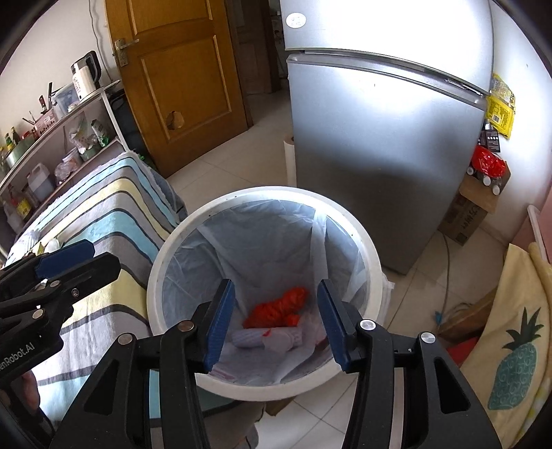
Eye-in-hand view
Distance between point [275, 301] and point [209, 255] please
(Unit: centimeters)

13.2 cm

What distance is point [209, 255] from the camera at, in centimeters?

29.0 cm

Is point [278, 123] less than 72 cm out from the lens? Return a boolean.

False

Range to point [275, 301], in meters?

0.337 m

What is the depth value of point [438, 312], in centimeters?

51.8 cm

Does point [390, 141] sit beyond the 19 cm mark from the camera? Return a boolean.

True

